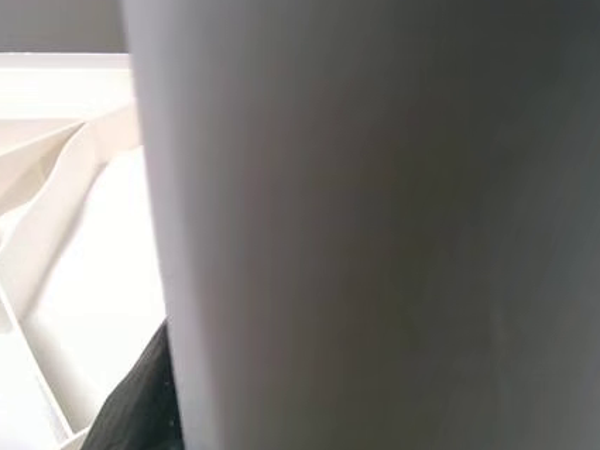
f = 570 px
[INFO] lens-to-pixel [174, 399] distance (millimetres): 67
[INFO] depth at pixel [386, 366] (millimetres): 53
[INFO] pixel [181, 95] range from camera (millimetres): 51
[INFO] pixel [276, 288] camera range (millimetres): 54
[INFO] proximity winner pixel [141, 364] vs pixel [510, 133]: pixel [510, 133]
